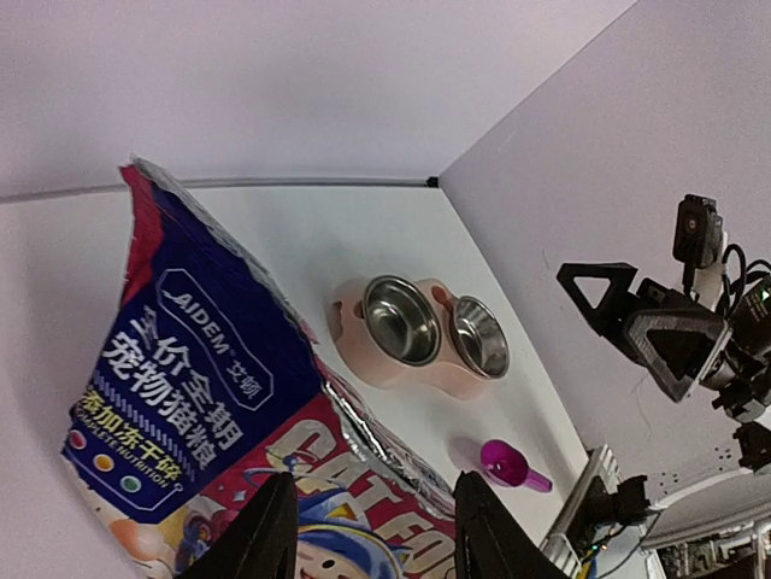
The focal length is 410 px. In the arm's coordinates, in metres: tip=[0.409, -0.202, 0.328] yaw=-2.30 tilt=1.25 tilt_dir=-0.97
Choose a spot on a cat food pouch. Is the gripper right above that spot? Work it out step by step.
Cat food pouch: pixel (210, 397)
Going straight down, the gripper lands at: (215, 529)
Gap right in the picture ≈ -0.026 m
Gap up in the picture ≈ 0.053 m
Picture right, in the arm's axes = (cos(yaw), sin(yaw)) = (cos(-2.30), sin(-2.30)) = (-0.666, -0.746)
Picture up, in the arm's axes = (-sin(yaw), cos(yaw)) = (0.746, -0.666)
Move = gap right * picture right + gap up * picture up = -0.026 * (-0.666, -0.746) + 0.053 * (0.746, -0.666) = (0.057, -0.016) m
Goal = tip + move = (0.409, -0.202) + (0.057, -0.016) = (0.466, -0.218) m
Length of the move = sqrt(0.057^2 + (-0.016)^2) = 0.059 m
Lined up (within 0.02 m)? 0.059 >= 0.02, so no
